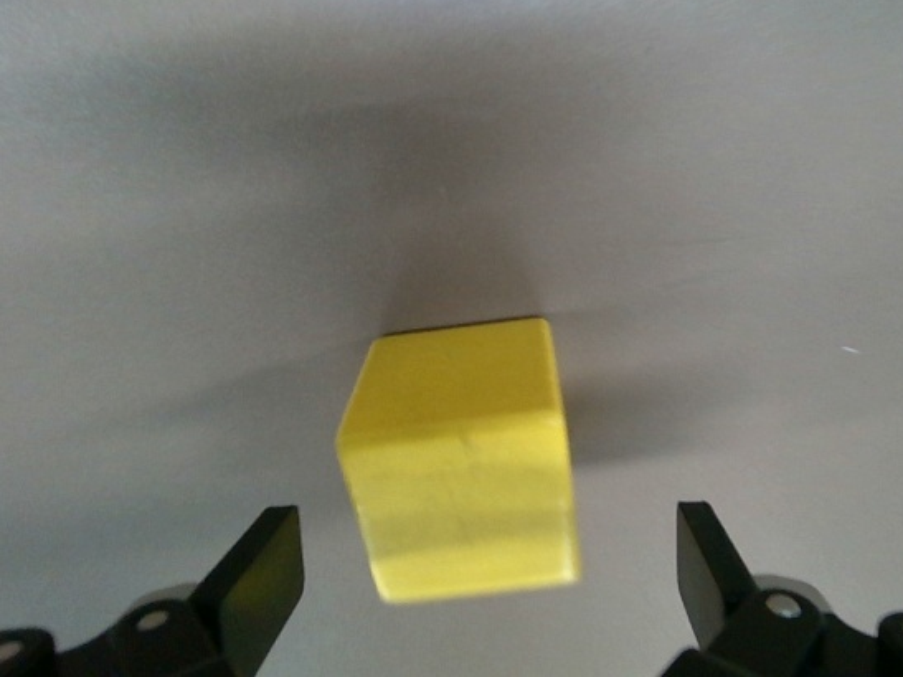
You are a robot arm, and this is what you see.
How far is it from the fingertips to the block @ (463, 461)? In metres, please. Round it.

0.04 m

